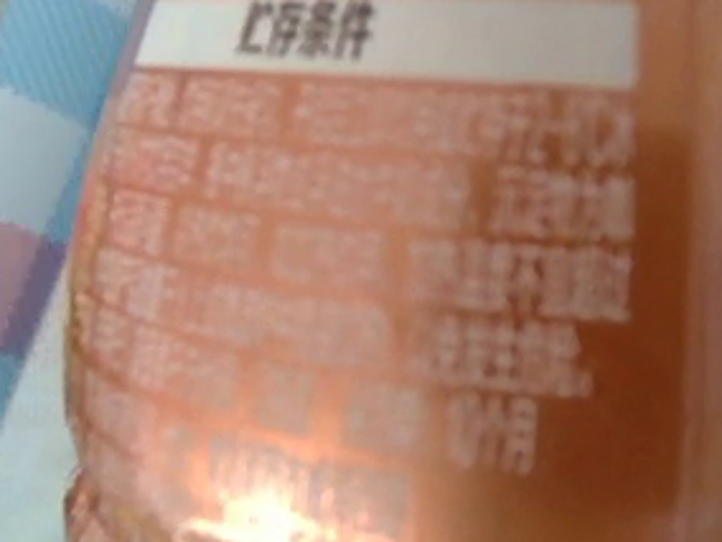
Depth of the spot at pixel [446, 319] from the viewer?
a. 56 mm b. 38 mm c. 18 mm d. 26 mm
a

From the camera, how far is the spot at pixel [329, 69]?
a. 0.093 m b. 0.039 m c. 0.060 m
c

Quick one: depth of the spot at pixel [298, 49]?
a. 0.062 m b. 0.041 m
a

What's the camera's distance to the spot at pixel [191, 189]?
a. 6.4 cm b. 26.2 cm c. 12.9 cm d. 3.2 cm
a

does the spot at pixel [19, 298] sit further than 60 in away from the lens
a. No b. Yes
a

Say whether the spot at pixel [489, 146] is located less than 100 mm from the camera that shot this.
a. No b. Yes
b

